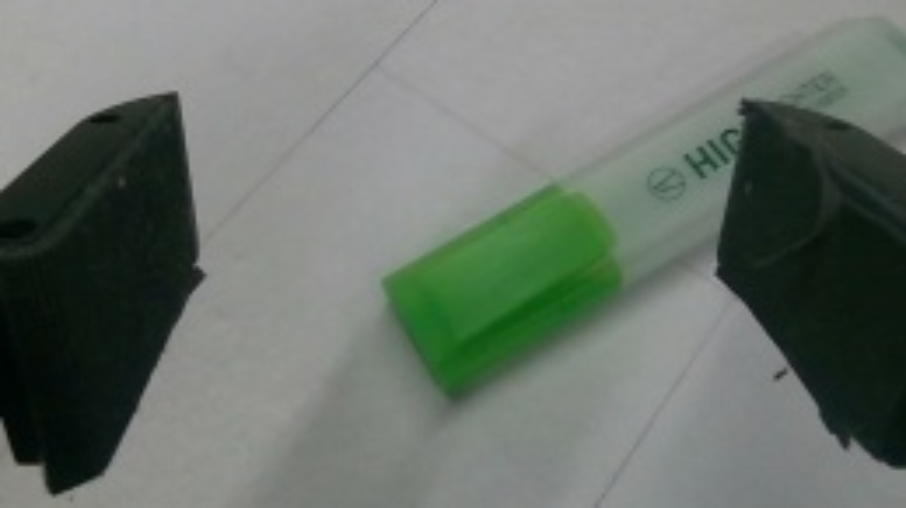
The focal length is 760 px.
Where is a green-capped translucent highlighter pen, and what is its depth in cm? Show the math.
Position in the image: (529, 271)
Edges: (634, 137), (697, 242)
Size in the image = √((697 − 634)² + (242 − 137)²) = 122 px
Real size ≈ 2.4 cm
Distance = focal length × real size ÷ size in the image = 760 × 2.4 ÷ 122 = 15.0 cm
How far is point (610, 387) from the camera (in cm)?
14.5
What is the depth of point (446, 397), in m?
0.146
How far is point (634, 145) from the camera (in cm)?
15.1
